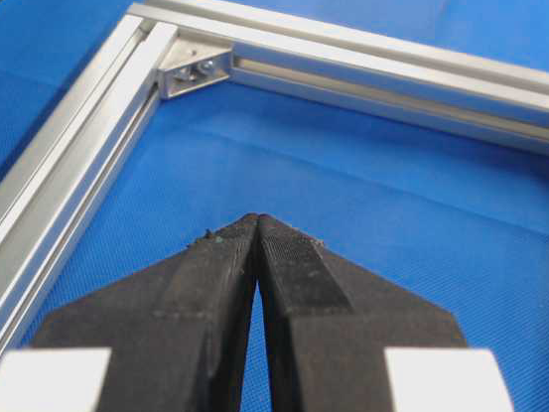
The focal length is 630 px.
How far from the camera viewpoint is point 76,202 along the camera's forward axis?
0.831 feet

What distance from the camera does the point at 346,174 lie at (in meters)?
0.30

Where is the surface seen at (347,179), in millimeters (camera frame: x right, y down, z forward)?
(35, -13, 302)

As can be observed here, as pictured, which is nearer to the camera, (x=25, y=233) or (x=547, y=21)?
(x=25, y=233)

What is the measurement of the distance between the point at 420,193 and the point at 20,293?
181 millimetres

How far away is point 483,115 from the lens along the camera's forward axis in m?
0.32

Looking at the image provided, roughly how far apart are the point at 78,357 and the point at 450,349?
0.04 metres

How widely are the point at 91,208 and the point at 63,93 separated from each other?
0.09 metres

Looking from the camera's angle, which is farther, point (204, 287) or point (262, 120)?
point (262, 120)

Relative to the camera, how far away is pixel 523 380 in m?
0.24

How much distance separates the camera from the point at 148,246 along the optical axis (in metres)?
0.27

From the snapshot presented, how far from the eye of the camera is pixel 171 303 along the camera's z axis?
80mm

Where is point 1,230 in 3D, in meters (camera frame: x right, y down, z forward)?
(-0.102, 0.009, 0.232)

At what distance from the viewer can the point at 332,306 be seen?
0.08 m

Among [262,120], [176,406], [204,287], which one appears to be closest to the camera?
[176,406]

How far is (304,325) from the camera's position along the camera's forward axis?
7.3 centimetres

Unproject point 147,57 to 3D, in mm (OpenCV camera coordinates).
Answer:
(-63, -74, 311)

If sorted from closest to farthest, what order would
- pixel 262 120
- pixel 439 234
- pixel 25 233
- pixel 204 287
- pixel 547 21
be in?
pixel 204 287 < pixel 25 233 < pixel 439 234 < pixel 262 120 < pixel 547 21

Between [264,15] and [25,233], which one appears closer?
[25,233]

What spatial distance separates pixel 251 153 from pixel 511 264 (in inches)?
5.05

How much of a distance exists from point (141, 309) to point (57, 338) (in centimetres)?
1.1

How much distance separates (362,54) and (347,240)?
103mm

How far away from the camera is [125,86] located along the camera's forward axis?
11.64 inches
